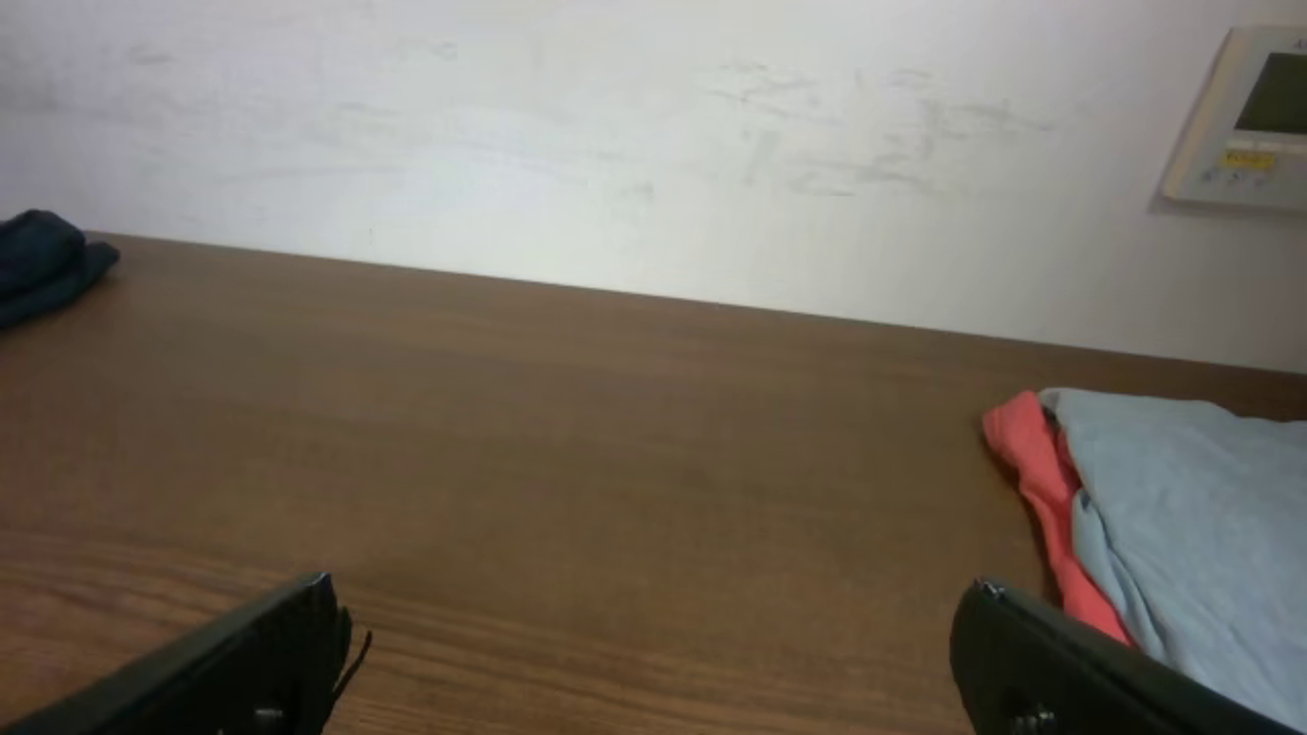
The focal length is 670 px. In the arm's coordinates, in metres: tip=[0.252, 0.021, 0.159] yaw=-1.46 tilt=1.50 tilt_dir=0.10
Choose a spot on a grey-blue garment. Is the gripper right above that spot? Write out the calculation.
Grey-blue garment: at (1191, 501)
Going straight down, the gripper lands: below the picture
Offset right in the picture ≈ 0.309 m
Offset up in the picture ≈ 0.214 m
Picture right, in the arm's axes = (cos(yaw), sin(yaw)) = (cos(-1.46), sin(-1.46)) = (0.111, -0.994)
Picture up, in the arm's axes = (-sin(yaw), cos(yaw)) = (0.994, 0.111)
Move = offset right × picture right + offset up × picture up = 0.309 × (0.111, -0.994) + 0.214 × (0.994, 0.111) = (0.247, -0.283) m
New position = tip + move = (0.252, 0.021) + (0.247, -0.283) = (0.499, -0.262) m
Length of the move = √(0.247² + (-0.283)²) = 0.376 m
Lined up (within 0.02 m)? 0.376 ≥ 0.02, so no
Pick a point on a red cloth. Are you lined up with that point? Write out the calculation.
Red cloth: at (1018, 431)
Going straight down, the gripper lands: below the picture
Offset right in the picture ≈ 0.246 m
Offset up in the picture ≈ 0.282 m
Picture right, in the arm's axes = (cos(yaw), sin(yaw)) = (cos(-1.46), sin(-1.46)) = (0.111, -0.994)
Picture up, in the arm's axes = (-sin(yaw), cos(yaw)) = (0.994, 0.111)
Move = offset right × picture right + offset up × picture up = 0.246 × (0.111, -0.994) + 0.282 × (0.994, 0.111) = (0.308, -0.213) m
New position = tip + move = (0.252, 0.021) + (0.308, -0.213) = (0.560, -0.192) m
Length of the move = √(0.308² + (-0.213)²) = 0.374 m
Lined up (within 0.02 m)? 0.374 ≥ 0.02, so no
